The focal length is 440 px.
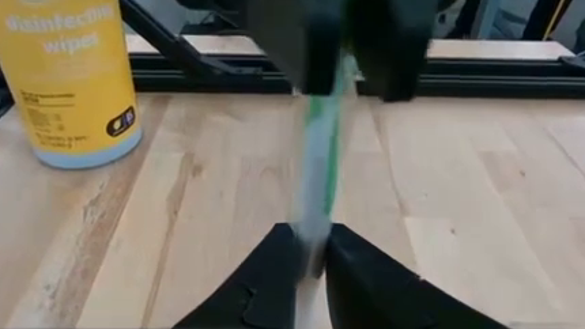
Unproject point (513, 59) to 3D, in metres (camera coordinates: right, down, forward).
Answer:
(0.290, -0.139, 0.594)

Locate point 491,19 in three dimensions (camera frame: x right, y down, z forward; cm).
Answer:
(104.2, -76.0, 236.1)

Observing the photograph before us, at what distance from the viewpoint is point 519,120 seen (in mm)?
506

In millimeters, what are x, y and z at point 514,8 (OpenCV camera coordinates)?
(1274, -896, 2591)

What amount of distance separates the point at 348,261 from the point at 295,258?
0.01 meters

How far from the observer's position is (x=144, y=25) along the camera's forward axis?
1.557 feet

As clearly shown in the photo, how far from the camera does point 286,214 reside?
370mm

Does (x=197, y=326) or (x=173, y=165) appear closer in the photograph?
(x=197, y=326)

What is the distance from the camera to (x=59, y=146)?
0.39 metres

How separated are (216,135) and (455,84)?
292 millimetres

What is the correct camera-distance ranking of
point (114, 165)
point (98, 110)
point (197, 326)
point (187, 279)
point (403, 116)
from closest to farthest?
point (197, 326), point (187, 279), point (98, 110), point (114, 165), point (403, 116)

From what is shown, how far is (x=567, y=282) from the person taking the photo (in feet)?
1.07

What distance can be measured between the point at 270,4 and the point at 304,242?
50mm

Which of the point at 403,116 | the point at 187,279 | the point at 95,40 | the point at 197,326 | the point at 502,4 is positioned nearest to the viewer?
the point at 197,326

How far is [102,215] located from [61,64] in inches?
5.02

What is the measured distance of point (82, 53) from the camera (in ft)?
1.14

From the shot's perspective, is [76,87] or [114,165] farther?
[114,165]

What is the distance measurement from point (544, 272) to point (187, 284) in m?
0.26

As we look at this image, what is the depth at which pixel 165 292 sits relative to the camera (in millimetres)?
301

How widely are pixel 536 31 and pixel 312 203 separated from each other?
2763mm

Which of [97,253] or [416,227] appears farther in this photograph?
[416,227]

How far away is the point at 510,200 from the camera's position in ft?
1.29

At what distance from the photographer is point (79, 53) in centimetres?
34.4
